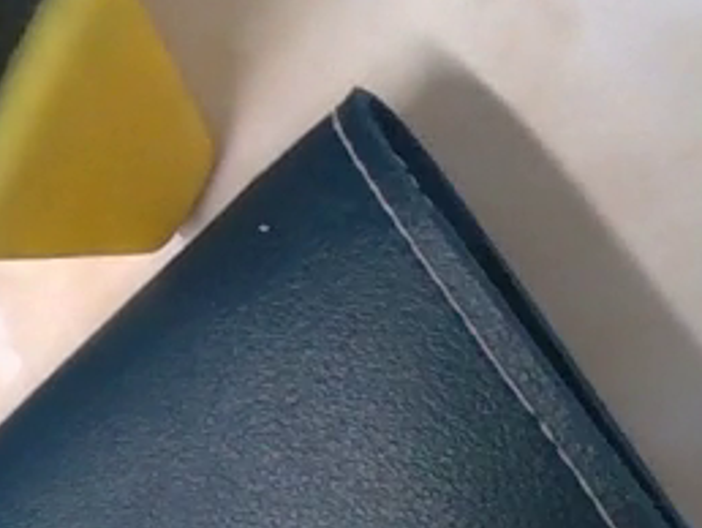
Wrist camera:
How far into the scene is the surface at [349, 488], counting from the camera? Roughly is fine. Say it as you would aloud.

Eleven centimetres.

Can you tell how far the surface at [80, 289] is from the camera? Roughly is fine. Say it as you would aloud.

Fifteen centimetres.

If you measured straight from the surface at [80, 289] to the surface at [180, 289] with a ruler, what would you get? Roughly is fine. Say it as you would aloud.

Three centimetres.

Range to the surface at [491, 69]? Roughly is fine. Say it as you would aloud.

Twelve centimetres.

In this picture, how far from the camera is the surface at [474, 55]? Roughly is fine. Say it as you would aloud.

Twelve centimetres.

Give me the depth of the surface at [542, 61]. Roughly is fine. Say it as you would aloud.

Twelve centimetres.

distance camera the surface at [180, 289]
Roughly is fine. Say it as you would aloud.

Twelve centimetres.

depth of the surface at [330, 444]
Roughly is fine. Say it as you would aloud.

Eleven centimetres.

